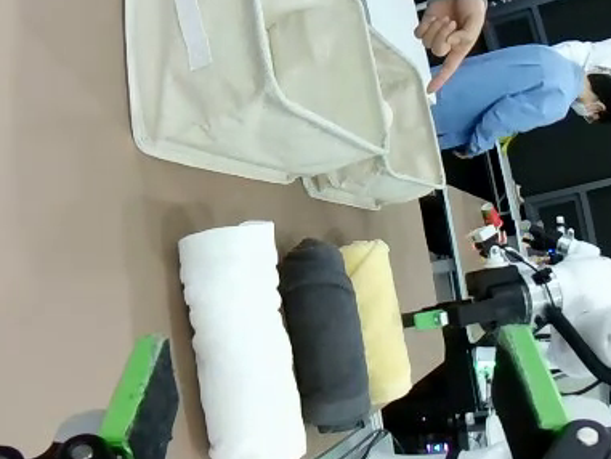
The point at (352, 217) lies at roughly 0.88 m from the camera.
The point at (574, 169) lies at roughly 4.22 m from the camera.
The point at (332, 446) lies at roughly 0.68 m from the camera.
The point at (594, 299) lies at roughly 0.72 m from the camera.
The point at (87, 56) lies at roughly 0.43 m from the camera.
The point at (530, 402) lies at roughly 0.12 m from the camera.
